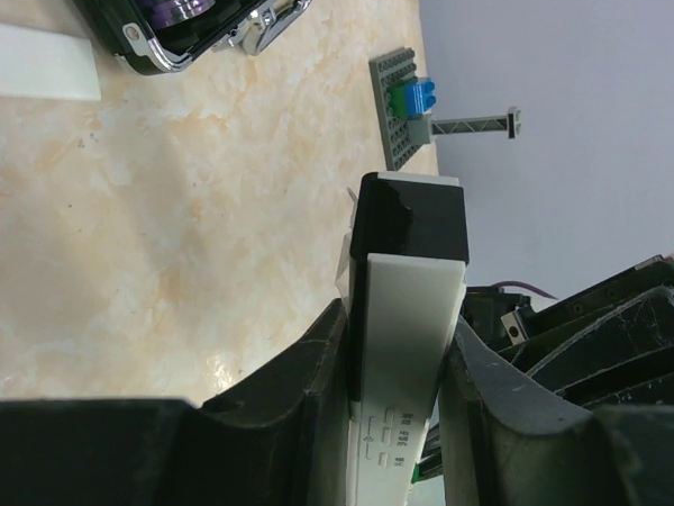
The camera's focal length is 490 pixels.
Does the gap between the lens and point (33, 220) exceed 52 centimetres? no
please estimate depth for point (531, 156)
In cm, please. 76.2 centimetres
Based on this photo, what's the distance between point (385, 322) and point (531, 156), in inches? 29.5 inches
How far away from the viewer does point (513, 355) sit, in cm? 22.2 centimetres
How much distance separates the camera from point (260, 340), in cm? 36.4 centimetres
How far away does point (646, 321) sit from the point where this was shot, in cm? 17.0 centimetres
